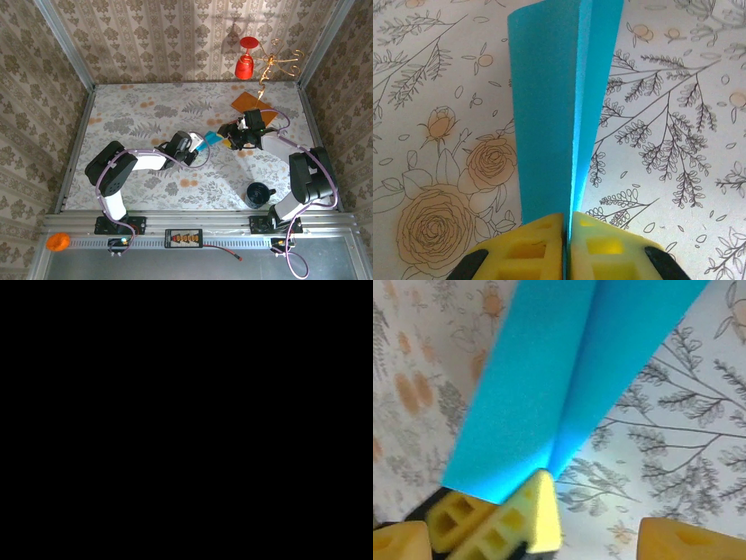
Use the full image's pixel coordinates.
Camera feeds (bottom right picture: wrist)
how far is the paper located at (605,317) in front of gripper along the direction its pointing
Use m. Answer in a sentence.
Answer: Moving straight along its axis, the tool tip reaches the level of the paper located at (605,317) after 0.09 m.
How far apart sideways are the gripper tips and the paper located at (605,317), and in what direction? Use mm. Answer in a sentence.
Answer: The lateral shift required before the jaws line up with the paper located at (605,317) is 28 mm to the right.
